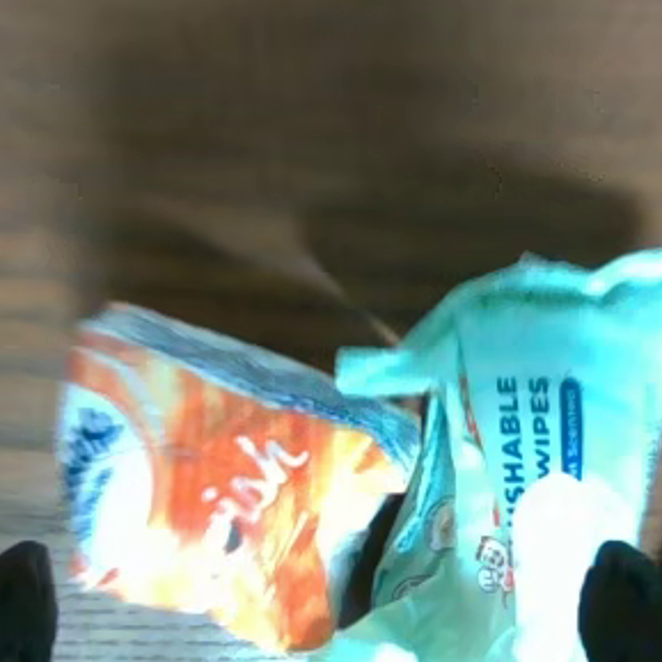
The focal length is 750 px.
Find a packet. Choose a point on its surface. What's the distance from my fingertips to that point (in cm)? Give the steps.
Where the fingertips would meet: at (310, 583), depth ≈ 9.5 cm
Packet: at (232, 468), depth ≈ 13.3 cm
Ahead = object depth - fingertip depth = 13.3 - 9.5 = 3.8 cm
Right of the fingertips ≈ -1.4 cm
Down from the fingertips ≈ -0.7 cm
Distance = √(ahead² + right² + down²) = √(3.8² + (-1.4)² + (-0.7)²) = 4.1 cm
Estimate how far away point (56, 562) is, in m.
0.172
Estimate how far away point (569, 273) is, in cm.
14.2
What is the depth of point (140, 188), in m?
0.167
